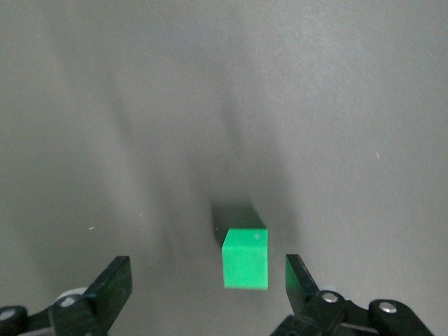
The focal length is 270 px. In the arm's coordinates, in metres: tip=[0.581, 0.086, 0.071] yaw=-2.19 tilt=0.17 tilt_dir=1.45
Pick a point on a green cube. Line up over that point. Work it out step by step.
Green cube: at (245, 248)
Going straight down, the gripper lands at: (225, 232)
Offset right in the image ≈ 0.018 m
Offset up in the image ≈ -0.004 m
Image right, in the arm's axes = (cos(yaw), sin(yaw)) = (cos(-2.19), sin(-2.19)) = (-0.580, -0.814)
Image up, in the arm's axes = (-sin(yaw), cos(yaw)) = (0.814, -0.580)
Move = offset right * image right + offset up * image up = 0.018 * (-0.580, -0.814) + (-0.004) * (0.814, -0.580) = (-0.014, -0.012) m
Goal = tip + move = (0.581, 0.086) + (-0.014, -0.012) = (0.567, 0.074) m
Distance to move = sqrt((-0.014)^2 + (-0.012)^2) = 0.018 m
Lined up before moving (within 0.02 m)? 0.018 < 0.02, so yes
